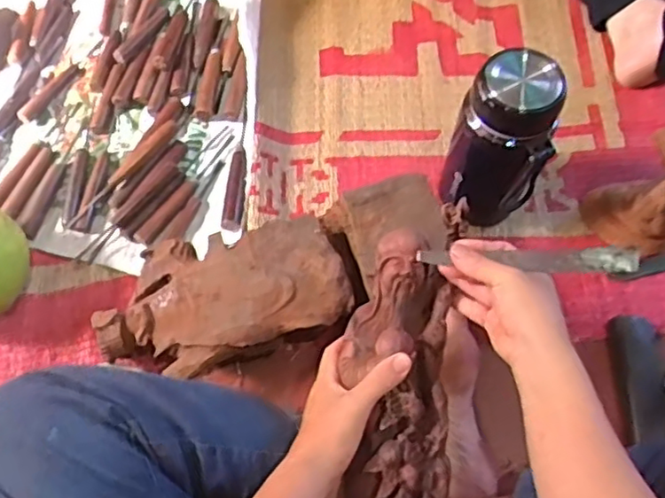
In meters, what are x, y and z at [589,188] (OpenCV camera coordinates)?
(0.333, -0.079, 0.817)

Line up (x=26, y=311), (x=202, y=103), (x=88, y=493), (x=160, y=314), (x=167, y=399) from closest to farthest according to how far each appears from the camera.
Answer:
(x=88, y=493) → (x=167, y=399) → (x=160, y=314) → (x=26, y=311) → (x=202, y=103)

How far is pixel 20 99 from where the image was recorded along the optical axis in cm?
82.5

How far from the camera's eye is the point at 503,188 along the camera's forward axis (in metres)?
0.687

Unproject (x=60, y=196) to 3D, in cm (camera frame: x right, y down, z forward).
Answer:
(-33.8, -6.6, 78.4)

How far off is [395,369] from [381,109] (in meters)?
0.447

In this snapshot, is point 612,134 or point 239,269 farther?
point 612,134

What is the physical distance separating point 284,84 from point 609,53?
45.6 centimetres

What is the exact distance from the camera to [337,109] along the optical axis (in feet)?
2.780

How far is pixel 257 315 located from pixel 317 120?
323 mm

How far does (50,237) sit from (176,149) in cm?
18.4

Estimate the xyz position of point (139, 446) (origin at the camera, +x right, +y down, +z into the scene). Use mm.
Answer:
(-145, 149, 476)

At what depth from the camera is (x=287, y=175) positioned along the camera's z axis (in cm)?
79.7

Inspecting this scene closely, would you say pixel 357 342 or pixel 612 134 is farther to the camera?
pixel 612 134

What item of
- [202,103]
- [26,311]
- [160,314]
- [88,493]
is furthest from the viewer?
[202,103]

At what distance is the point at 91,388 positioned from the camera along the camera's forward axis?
48.3 centimetres

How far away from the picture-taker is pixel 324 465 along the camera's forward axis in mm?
471

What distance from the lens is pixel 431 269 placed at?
565 mm

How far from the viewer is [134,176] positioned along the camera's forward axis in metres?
0.777

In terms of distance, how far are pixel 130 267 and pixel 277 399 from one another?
0.229 meters

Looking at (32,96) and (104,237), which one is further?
(32,96)

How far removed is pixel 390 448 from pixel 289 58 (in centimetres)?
57.4

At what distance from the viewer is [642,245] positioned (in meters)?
0.747
